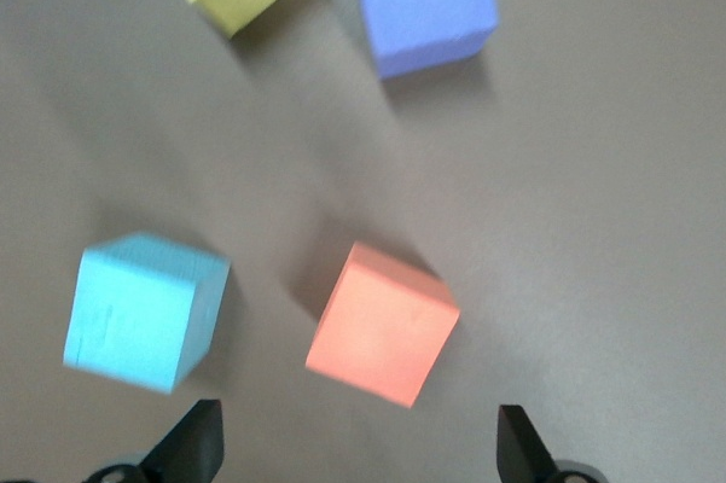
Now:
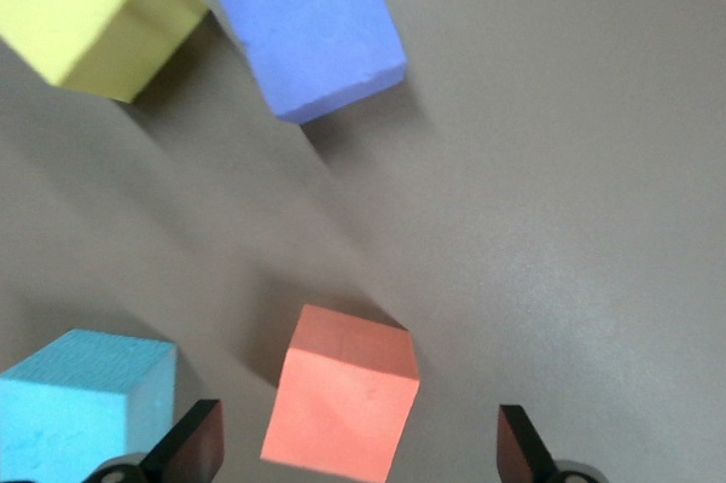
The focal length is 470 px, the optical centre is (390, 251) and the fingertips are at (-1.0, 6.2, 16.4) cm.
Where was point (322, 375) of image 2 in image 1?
[374, 293]
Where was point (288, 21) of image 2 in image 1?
out of view
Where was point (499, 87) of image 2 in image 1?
[558, 74]
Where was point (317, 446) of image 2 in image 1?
[357, 360]
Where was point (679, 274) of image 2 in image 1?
[689, 266]
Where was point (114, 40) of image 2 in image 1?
out of view
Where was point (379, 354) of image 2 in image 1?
[424, 287]
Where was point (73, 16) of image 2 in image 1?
out of view
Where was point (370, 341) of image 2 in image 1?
[415, 276]
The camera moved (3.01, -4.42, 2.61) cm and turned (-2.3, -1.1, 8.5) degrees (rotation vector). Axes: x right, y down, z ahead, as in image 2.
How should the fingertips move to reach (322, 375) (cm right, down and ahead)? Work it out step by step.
In image 1: (374, 293)
Lens distortion: small
Corrected for the turn = (374, 293) rotated by (2.3, 1.1, -8.5) degrees = (388, 275)
Disparity in y = 275 − 375 = -100 px
Pixels from centre = 275 − 251 = 24 px
Depth = (focal length × move down − pixels from centre × move ahead) / disparity = (470 × (-4.42) − 24 × 2.61) / (-100) = (-2077.4 − 62.64) / (-100) = -2140.04 / (-100) = 21.4 cm
Right of the camera = (x − centre x) × depth / focal length = (322 − 390) × 21.4 / 470 = -3.1 cm
Down from the camera = (y − centre y) × depth / focal length = (375 − 251) × 21.4 / 470 = 5.6 cm
From the fingertips = (right, down, depth) − fingertips = (-3.1, 5.6, 21.4) − (-1.0, 6.2, 16.4) = (-2.1, -0.6, 5.0) cm
Between the fingers? no
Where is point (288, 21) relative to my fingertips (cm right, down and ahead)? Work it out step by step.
In image 1: out of view, so can't triangulate
Depth by eye ≈ 18.0 cm
Right of the camera = (x − centre x) × depth / focal length = (288 − 390) × 18.0 / 470 = -3.9 cm
Down from the camera = (y − centre y) × depth / focal length = (21 − 251) × 18.0 / 470 = -8.8 cm
From the fingertips = (right, down, depth) − fingertips = (-3.9, -8.8, 18.0) − (-1.0, 6.2, 16.4) = (-2.9, -15.0, 1.6) cm
Between the fingers? no
